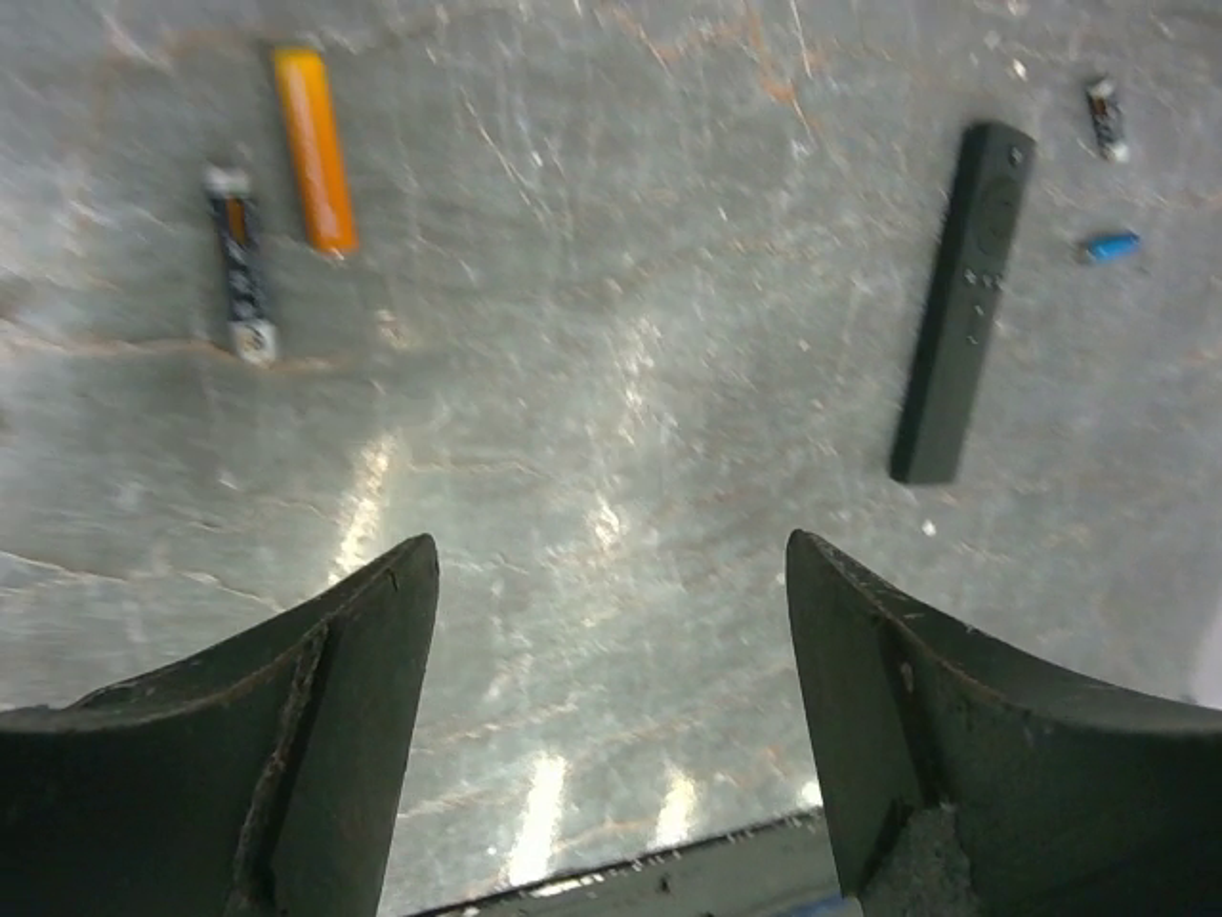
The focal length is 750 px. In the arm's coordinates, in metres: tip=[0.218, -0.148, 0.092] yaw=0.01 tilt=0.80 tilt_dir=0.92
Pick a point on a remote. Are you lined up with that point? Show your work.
Remote: at (995, 153)
Where the gripper would land, going straight down: (458, 462)
Error right in the picture ≈ 0.225 m
Error up in the picture ≈ 0.098 m
Picture right, in the arm's axes = (cos(yaw), sin(yaw)) = (cos(0.01), sin(0.01)) = (1.000, 0.010)
Picture up, in the arm's axes = (-sin(yaw), cos(yaw)) = (-0.010, 1.000)
Move = error right × picture right + error up × picture up = 0.225 × (1.000, 0.010) + 0.098 × (-0.010, 1.000) = (0.224, 0.100) m
Target = tip + move = (0.218, -0.148) + (0.224, 0.100) = (0.442, -0.048) m
Length of the move = √(0.224² + 0.100²) = 0.245 m
Lined up (within 0.02 m)? 0.245 ≥ 0.02, so no
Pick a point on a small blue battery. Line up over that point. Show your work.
Small blue battery: at (1110, 247)
Where the gripper would land, going straight down: (458, 462)
Error right in the picture ≈ 0.339 m
Error up in the picture ≈ 0.063 m
Picture right, in the arm's axes = (cos(yaw), sin(yaw)) = (cos(0.01), sin(0.01)) = (1.000, 0.010)
Picture up, in the arm's axes = (-sin(yaw), cos(yaw)) = (-0.010, 1.000)
Move = error right × picture right + error up × picture up = 0.339 × (1.000, 0.010) + 0.063 × (-0.010, 1.000) = (0.338, 0.066) m
Target = tip + move = (0.218, -0.148) + (0.338, 0.066) = (0.556, -0.082) m
Length of the move = √(0.338² + 0.066²) = 0.344 m
Lined up before moving (within 0.02 m)? 0.344 ≥ 0.02, so no
